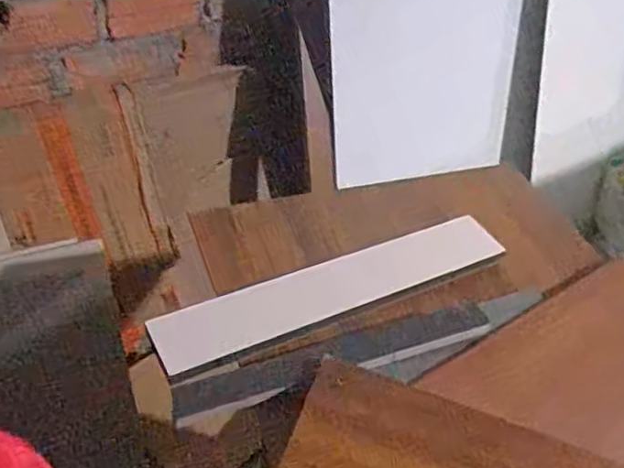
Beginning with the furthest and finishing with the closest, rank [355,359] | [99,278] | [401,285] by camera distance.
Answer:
[99,278], [401,285], [355,359]

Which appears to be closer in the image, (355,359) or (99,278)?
(355,359)

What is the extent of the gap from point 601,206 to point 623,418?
3.937 ft

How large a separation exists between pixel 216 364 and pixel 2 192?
75.5 centimetres

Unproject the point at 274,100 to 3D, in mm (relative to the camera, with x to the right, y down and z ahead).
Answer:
(-78, -279, 1320)

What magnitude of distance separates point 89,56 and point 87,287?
1.303 feet

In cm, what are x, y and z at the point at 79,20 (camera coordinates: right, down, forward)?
(-38.8, -35.6, 105.1)

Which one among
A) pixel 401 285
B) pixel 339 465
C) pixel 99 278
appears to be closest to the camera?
pixel 339 465

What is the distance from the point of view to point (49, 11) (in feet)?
3.393

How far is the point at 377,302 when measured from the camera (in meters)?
0.665

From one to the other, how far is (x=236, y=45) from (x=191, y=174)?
0.922 ft

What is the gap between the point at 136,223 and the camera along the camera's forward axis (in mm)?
1222

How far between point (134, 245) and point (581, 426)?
88.7cm

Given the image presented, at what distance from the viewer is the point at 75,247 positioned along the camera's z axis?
970 mm

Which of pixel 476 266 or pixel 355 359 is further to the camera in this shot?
pixel 476 266

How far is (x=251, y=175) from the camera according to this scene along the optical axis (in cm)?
137.7

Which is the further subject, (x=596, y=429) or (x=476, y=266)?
(x=476, y=266)

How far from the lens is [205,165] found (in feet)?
4.357

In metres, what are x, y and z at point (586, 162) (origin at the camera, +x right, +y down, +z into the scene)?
(0.804, -0.209, 1.866)

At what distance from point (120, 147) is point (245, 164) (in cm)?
29.2

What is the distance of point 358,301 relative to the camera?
2.144 ft

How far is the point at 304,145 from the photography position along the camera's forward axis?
1.381 meters

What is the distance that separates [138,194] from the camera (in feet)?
3.932
